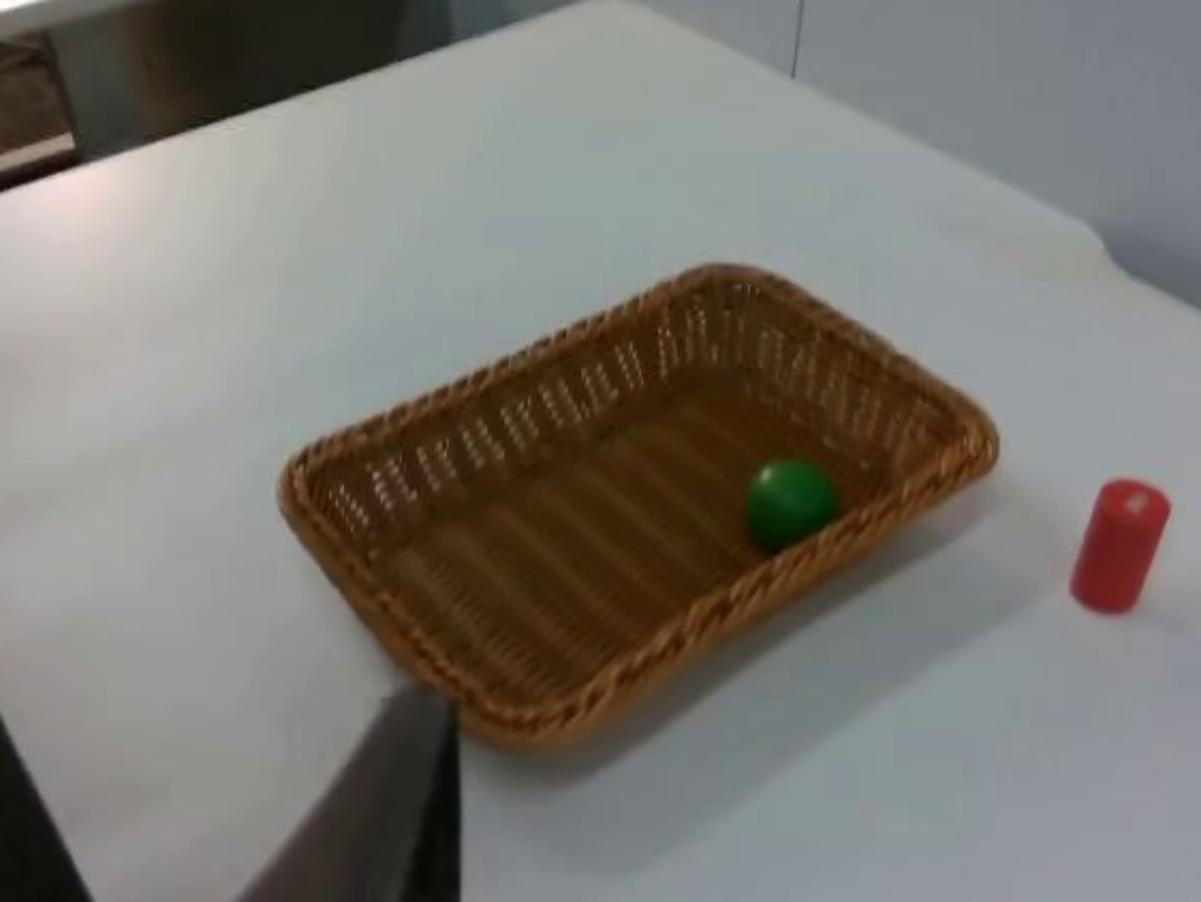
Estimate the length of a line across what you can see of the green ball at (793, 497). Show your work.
Physical size ≈ 4.2 cm
Endpoints: (746, 521), (830, 479)
Size in the image = √((830 - 746)² + (521 - 479)²) = 94 px
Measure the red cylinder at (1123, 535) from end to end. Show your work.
Physical size ≈ 6.2 cm
Endpoints: (1099, 609), (1140, 483)
Size in the image = √((1140 - 1099)² + (609 - 483)²) = 133 px
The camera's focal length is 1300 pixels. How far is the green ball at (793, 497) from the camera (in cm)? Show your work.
Distance from the camera = focal length · physical size / size in the image = 1300 · 4.2 / 94 = 58.1 cm
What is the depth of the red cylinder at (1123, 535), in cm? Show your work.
Distance from the camera = focal length · physical size / size in the image = 1300 · 6.2 / 133 = 60.6 cm
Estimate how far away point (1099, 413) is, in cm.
70.3
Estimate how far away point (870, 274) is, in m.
0.809
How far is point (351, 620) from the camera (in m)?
0.600
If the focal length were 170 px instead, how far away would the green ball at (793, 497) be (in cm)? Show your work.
Distance from the camera = focal length · physical size / size in the image = 170 · 4.2 / 94 = 7.6 cm
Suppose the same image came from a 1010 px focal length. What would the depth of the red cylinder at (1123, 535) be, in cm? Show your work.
Distance from the camera = focal length · physical size / size in the image = 1010 · 6.2 / 133 = 47.1 cm
